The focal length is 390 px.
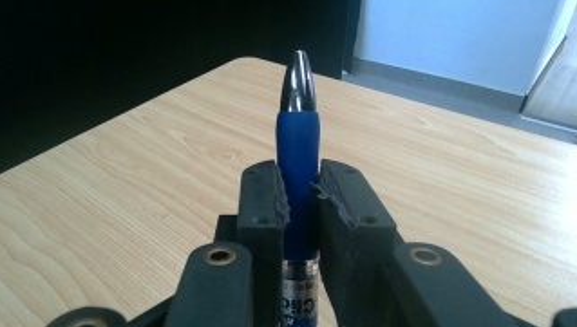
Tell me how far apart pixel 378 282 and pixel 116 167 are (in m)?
0.348

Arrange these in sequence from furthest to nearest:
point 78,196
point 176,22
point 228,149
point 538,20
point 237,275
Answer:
point 538,20
point 176,22
point 228,149
point 78,196
point 237,275

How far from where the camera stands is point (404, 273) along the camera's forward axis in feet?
0.216

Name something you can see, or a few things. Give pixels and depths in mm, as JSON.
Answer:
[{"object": "blue pen", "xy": [297, 118], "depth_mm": 103}]

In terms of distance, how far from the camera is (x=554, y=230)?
294mm

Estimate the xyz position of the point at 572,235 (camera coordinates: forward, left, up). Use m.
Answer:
(0.289, -0.201, -0.052)

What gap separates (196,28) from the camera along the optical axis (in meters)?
1.257

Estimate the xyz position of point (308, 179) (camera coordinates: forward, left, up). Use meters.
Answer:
(0.099, -0.005, -0.004)

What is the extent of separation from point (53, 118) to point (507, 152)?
3.419 ft

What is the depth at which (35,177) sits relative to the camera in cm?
36.1

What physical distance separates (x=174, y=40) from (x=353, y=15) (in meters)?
0.912

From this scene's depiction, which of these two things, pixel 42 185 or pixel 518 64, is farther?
pixel 518 64

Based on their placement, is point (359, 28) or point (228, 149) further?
point (359, 28)

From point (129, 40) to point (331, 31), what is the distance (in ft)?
2.273

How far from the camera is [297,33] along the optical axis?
1.462 meters

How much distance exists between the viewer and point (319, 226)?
0.096 meters

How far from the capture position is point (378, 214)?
0.079 m

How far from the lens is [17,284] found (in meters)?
0.262
